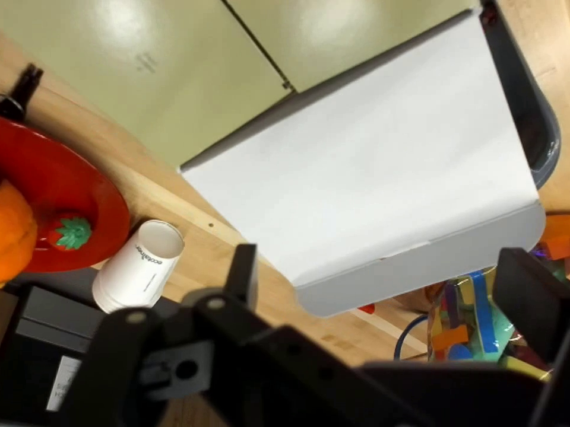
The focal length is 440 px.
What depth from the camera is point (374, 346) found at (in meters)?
0.847

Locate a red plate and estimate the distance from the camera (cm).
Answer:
[90, 196], 46.8 cm

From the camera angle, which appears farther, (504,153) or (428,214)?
(428,214)

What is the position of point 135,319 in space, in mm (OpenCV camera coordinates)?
(-35, 25, 104)

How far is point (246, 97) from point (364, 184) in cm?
8.2

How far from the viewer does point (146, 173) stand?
0.454m

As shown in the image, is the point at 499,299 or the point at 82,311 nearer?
the point at 499,299

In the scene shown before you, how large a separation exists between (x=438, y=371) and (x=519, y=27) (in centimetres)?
34.2

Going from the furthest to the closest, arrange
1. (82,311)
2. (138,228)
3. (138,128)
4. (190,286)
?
(82,311) > (190,286) > (138,228) > (138,128)

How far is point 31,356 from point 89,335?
346 mm

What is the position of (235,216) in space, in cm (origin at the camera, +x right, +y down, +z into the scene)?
(-2.9, 0.2, 25.4)

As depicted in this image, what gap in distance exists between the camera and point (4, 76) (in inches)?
14.28

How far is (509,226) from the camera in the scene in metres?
0.249

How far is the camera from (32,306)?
2.431 m

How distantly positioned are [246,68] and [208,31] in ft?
0.072

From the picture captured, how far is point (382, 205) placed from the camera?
0.807 feet

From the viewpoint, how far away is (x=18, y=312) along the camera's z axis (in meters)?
2.344

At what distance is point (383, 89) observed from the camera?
0.188 m
